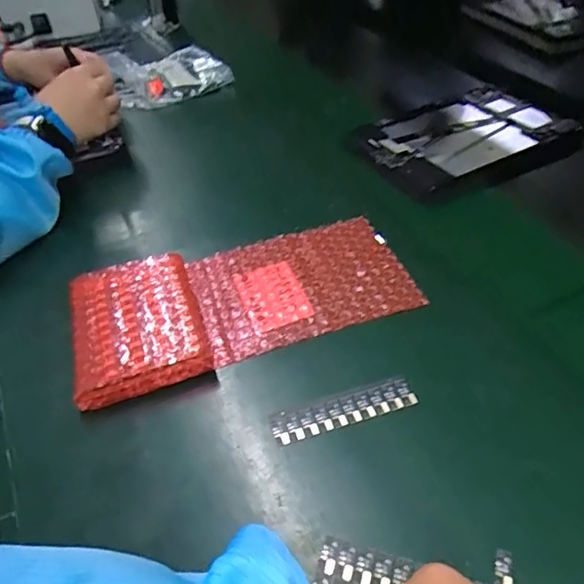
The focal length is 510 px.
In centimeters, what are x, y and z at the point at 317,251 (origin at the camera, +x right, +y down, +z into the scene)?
(2.3, -3.6, 46.2)

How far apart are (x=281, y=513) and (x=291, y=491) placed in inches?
0.55

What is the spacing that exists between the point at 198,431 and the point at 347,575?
129 mm

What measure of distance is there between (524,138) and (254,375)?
0.443 metres

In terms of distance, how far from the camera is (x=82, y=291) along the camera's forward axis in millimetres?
407

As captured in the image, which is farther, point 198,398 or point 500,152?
point 500,152

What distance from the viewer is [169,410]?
1.195 ft

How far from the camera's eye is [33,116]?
1.660ft

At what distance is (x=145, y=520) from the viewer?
0.302 meters

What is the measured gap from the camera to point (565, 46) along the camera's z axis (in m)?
0.825

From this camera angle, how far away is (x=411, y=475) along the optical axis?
1.043 feet

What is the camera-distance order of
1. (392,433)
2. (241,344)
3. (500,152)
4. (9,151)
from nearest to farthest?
(392,433) → (241,344) → (9,151) → (500,152)

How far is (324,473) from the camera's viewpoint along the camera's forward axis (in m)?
0.320

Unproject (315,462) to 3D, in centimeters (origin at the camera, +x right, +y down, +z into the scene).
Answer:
(1.5, 10.8, 32.4)

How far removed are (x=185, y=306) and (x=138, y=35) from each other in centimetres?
75.4

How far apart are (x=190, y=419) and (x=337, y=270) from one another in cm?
17.7

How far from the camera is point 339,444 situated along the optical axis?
1.091ft

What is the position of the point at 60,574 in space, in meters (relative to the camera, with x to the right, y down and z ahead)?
(-0.109, 0.132, 0.240)

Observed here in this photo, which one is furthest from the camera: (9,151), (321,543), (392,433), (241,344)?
(9,151)

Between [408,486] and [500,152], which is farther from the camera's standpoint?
[500,152]

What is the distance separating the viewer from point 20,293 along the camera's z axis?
1.477 ft

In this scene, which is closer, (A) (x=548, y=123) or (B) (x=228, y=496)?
(B) (x=228, y=496)

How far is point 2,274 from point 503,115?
23.60 inches
